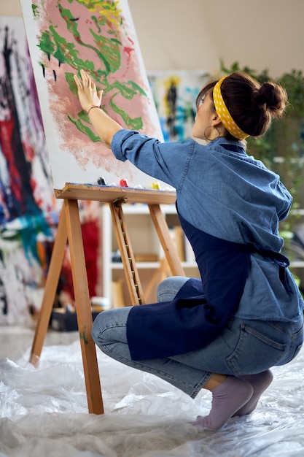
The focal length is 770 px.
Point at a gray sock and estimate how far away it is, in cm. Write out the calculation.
Pixel: (226, 402)
Edge pixels: (204, 428), (244, 381)
Apparent span = √((244 − 204)² + (428 − 381)²) = 62 px
Physical span ≈ 20.1 cm
Distance = focal length × physical span / apparent span = 770 × 20.1 / 62 = 249.6 cm
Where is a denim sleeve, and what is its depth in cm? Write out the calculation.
Pixel: (153, 155)
Edge pixels: (112, 139), (186, 169)
Apparent span = √((186 − 112)² + (169 − 139)²) = 80 px
Physical span ≈ 26.5 cm
Distance = focal length × physical span / apparent span = 770 × 26.5 / 80 = 255.1 cm
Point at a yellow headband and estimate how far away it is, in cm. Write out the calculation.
Pixel: (226, 112)
Edge pixels: (214, 86), (238, 139)
Apparent span = √((238 − 214)² + (139 − 86)²) = 58 px
Physical span ≈ 19.0 cm
Distance = focal length × physical span / apparent span = 770 × 19.0 / 58 = 252.2 cm
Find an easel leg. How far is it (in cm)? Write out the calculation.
Pixel: (83, 308)
Edge pixels: (70, 200), (96, 413)
Apparent span = √((96 − 70)² + (413 − 200)²) = 215 px
Physical span ≈ 77.7 cm
Distance = focal length × physical span / apparent span = 770 × 77.7 / 215 = 278.3 cm
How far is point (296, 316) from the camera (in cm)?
246.5
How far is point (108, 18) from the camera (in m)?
3.439
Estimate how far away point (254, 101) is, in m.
2.514
